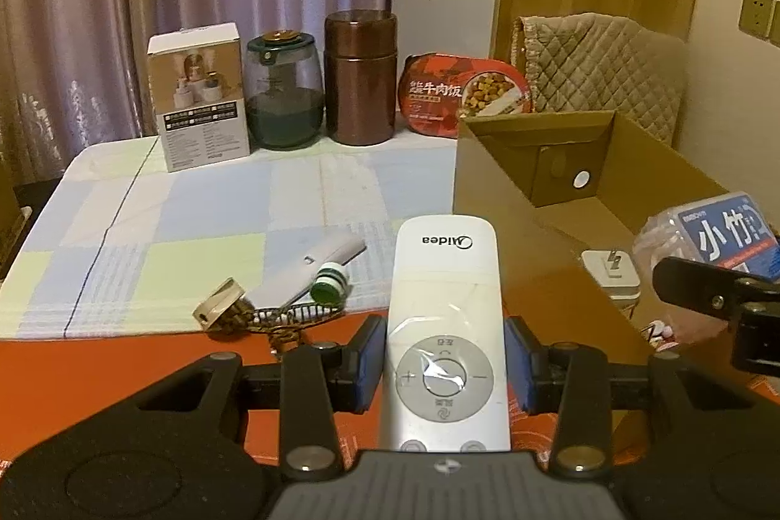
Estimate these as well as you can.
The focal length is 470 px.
When painting this scene from back to front, would the brown canister be painted after the white remote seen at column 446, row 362?
no
After rotating the image 180 degrees, would the brown canister be shown higher than the white remote?
no
